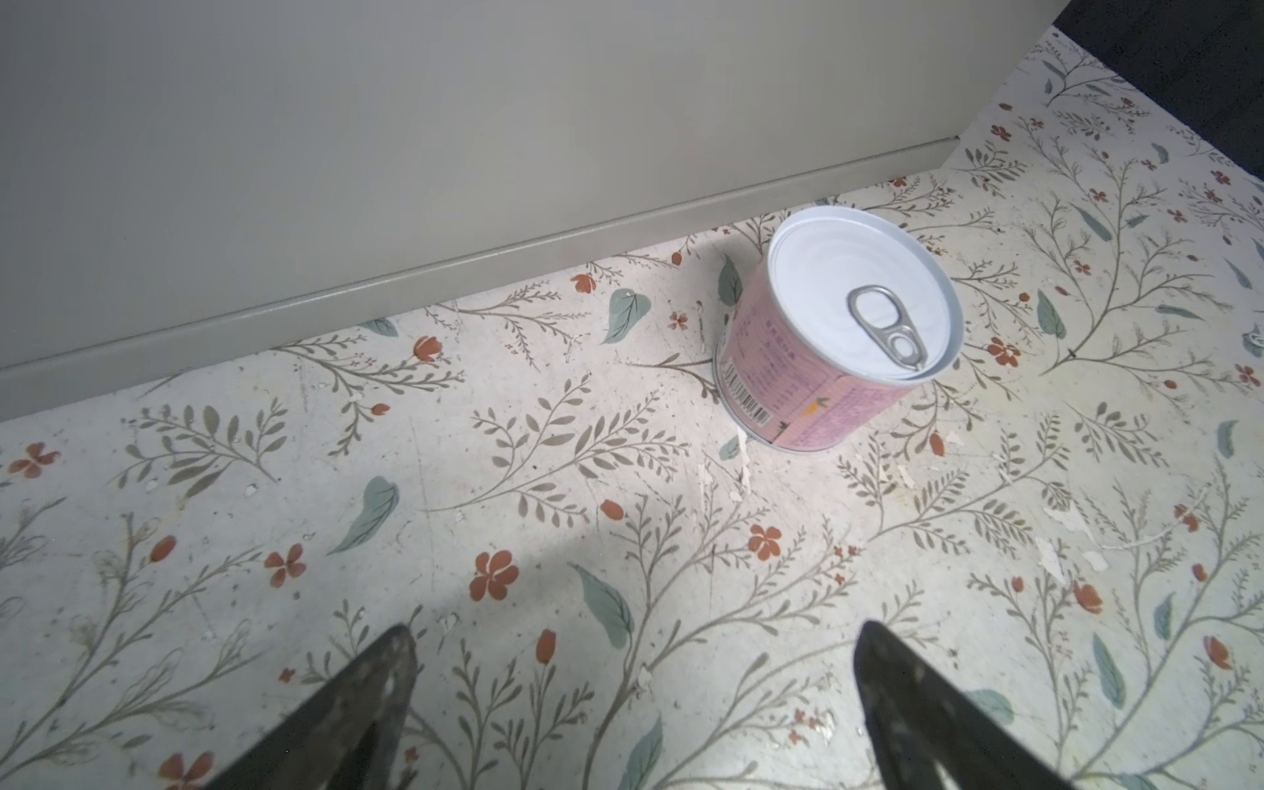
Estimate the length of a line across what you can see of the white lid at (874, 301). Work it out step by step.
Real size ≈ 7.4 cm
Edges: (775, 233), (954, 357)
Size in pixels = √((954 - 775)² + (357 - 233)²) = 218 px
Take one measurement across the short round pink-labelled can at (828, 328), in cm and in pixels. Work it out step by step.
Real size ≈ 6.9 cm
Edges: (770, 244), (884, 410)
Size in pixels = √((884 - 770)² + (410 - 244)²) = 201 px
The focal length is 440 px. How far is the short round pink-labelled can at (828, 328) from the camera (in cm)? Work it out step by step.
Distance = focal length × real size / size in pixels = 440 × 6.9 / 201 = 15.1 cm
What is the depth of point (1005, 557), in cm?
19.1
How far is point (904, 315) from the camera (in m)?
0.158
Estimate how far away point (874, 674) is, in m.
0.087
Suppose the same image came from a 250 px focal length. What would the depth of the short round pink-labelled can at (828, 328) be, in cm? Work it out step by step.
Distance = focal length × real size / size in pixels = 250 × 6.9 / 201 = 8.6 cm
